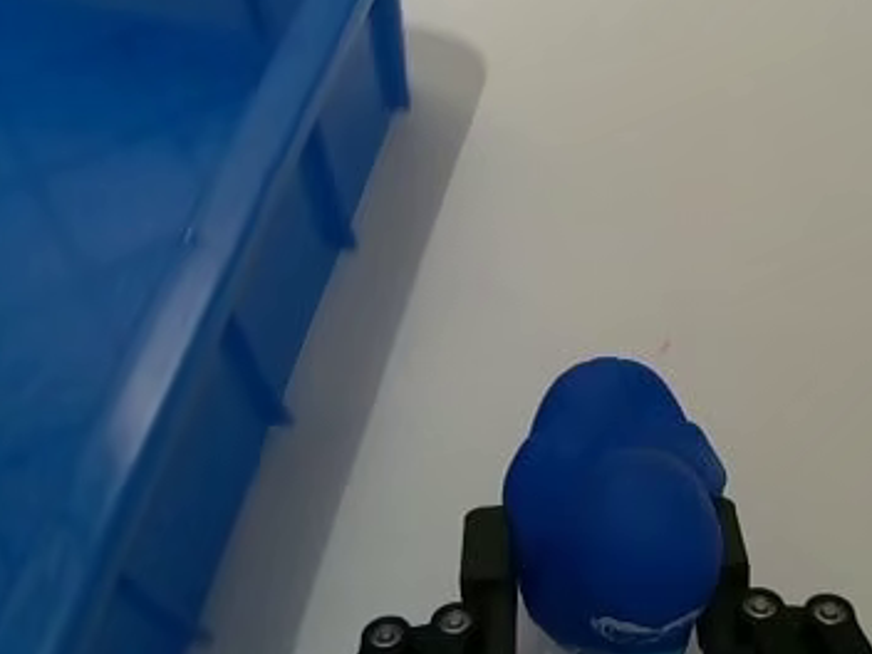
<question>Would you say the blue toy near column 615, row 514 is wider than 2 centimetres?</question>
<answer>Yes</answer>
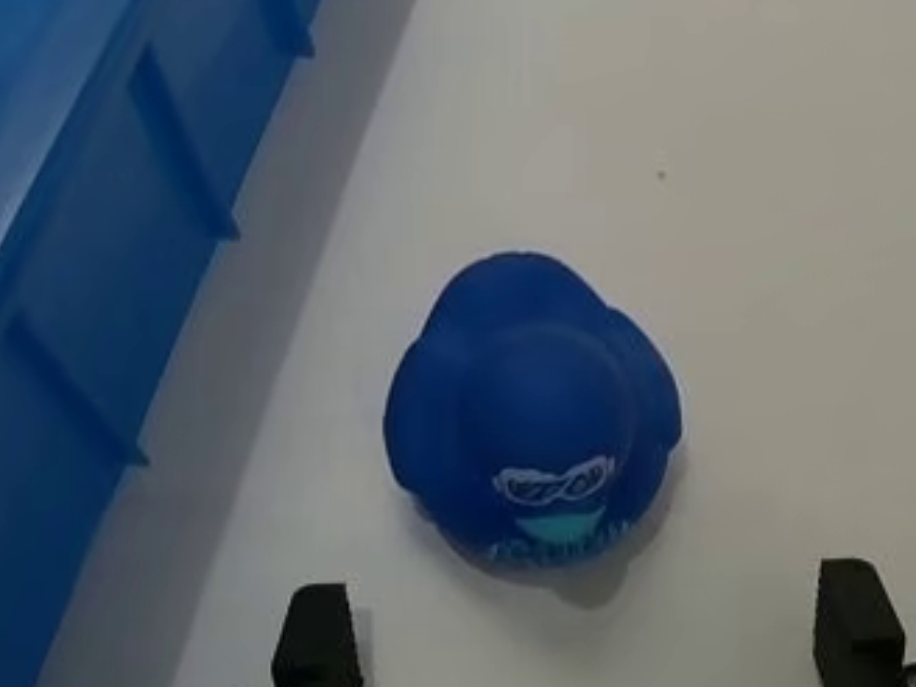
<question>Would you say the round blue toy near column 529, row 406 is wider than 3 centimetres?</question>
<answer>Yes</answer>
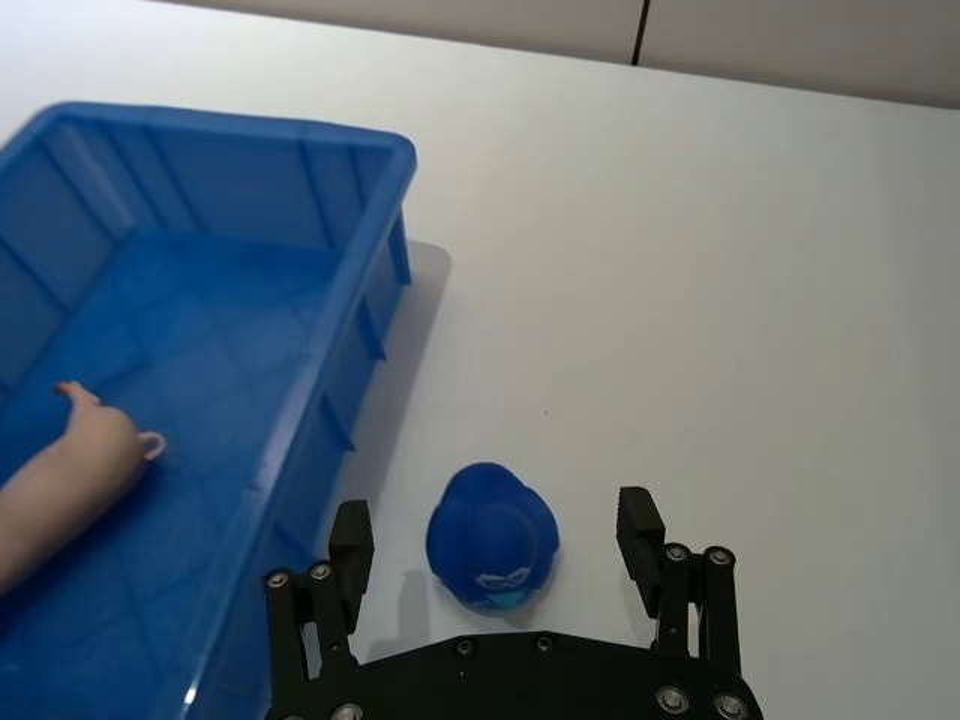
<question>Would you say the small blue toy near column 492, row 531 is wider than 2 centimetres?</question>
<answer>Yes</answer>
